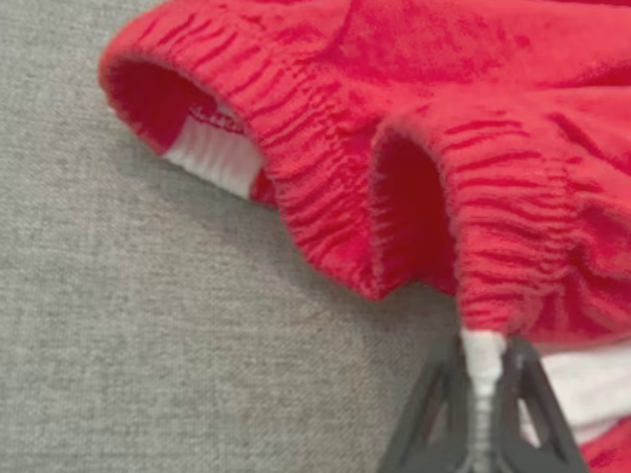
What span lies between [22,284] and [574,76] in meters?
0.120

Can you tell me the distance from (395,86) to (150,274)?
0.062 meters

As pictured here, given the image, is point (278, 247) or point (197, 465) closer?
point (197, 465)

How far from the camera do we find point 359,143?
0.460ft

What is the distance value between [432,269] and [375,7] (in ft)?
0.179

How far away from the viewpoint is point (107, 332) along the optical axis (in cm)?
13.3

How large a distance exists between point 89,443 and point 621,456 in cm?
9.0

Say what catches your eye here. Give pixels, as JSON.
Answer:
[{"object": "elastic waistband", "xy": [483, 379]}]

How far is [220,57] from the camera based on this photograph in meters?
0.133

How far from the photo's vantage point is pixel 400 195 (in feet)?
0.417

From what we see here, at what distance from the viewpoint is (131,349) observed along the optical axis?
131mm

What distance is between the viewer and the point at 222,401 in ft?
0.420

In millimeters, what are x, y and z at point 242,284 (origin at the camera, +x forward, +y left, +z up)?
(144, 14, -10)

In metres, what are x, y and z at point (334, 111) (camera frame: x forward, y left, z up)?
(0.139, -0.004, 0.024)

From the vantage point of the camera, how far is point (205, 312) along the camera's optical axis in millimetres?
139

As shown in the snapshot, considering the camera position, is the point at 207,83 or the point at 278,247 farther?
the point at 278,247

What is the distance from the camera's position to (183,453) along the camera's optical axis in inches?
4.75
